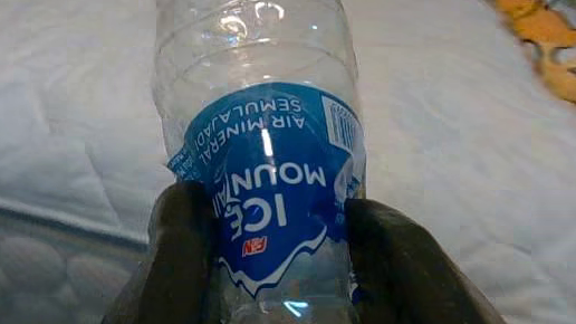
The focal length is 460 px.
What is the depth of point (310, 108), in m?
0.10
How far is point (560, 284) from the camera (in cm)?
34.9
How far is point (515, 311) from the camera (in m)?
0.35
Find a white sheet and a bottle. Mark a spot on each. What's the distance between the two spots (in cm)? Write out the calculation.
White sheet: at (20, 110), depth ~ 43.7 cm
Bottle: at (257, 70), depth ~ 10.5 cm
Offset in the image plane ~ 22.1 cm
Depth offset = 43.7 - 10.5 = 33.2 cm
Total distance = sqrt(offset in the image plane**2 + depth offset**2) = sqrt(22.1**2 + 33.2**2) = 39.9 cm
